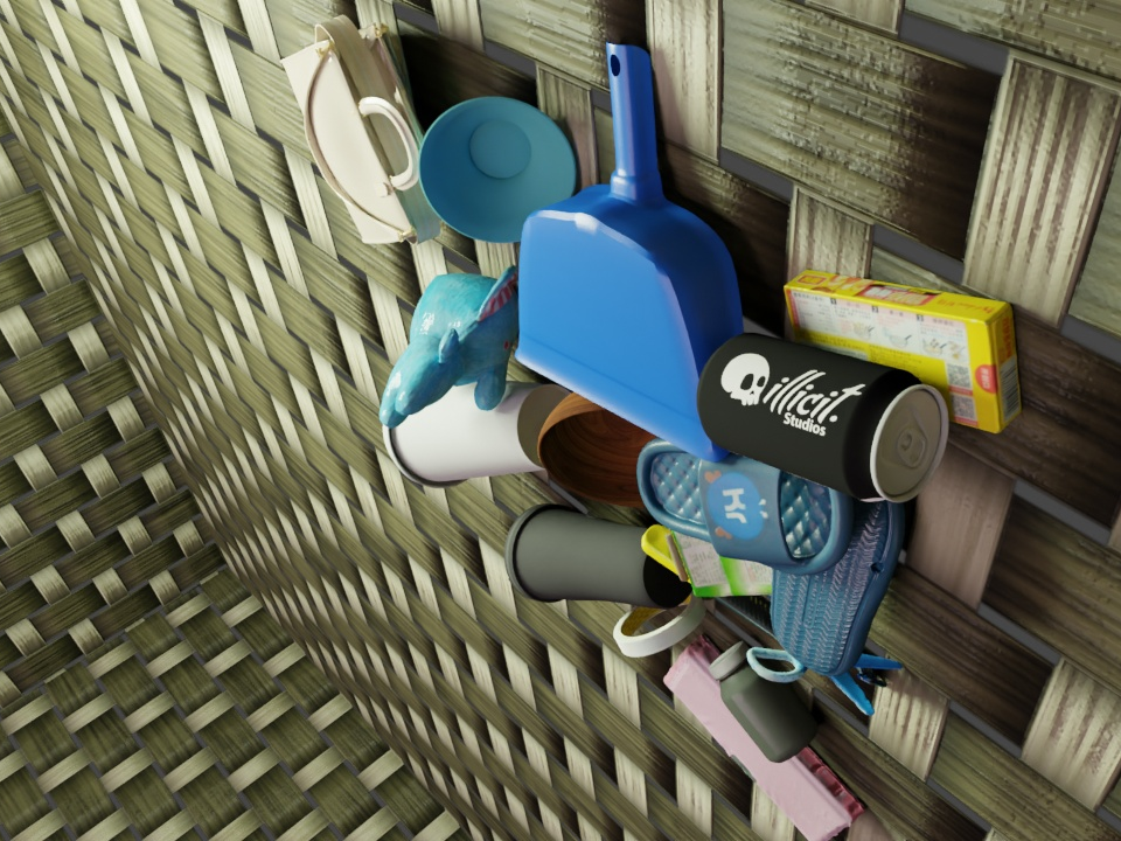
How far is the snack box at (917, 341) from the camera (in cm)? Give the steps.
Edges: (787, 326), (1018, 367)
Physical size across the line of sight ≈ 14.4 cm
Apparent size = √((1018 − 787)² + (367 − 326)²) = 235 px
Focal length ≈ 1070 px
Distance = focal length × physical size ÷ apparent size = 1070 × 14.4 ÷ 235 = 65.6 cm
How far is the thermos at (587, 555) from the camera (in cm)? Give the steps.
Edges: (509, 575), (689, 586)
Physical size across the line of sight ≈ 18.3 cm
Apparent size = √((689 − 509)² + (586 − 575)²) = 180 px
Distance = focal length × physical size ÷ apparent size = 1070 × 18.3 ÷ 180 = 108.8 cm
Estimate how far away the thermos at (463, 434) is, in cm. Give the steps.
Edges: (381, 428), (564, 397)
Physical size across the line of sight ≈ 19.1 cm
Apparent size = √((564 − 381)² + (428 − 397)²) = 186 px
Distance = focal length × physical size ÷ apparent size = 1070 × 19.1 ÷ 186 = 109.9 cm
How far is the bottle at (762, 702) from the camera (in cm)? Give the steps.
Edges: (725, 650), (802, 750)
Physical size across the line of sight ≈ 11.9 cm
Apparent size = √((802 − 725)² + (750 − 650)²) = 126 px
Distance = focal length × physical size ÷ apparent size = 1070 × 11.9 ÷ 126 = 101.1 cm
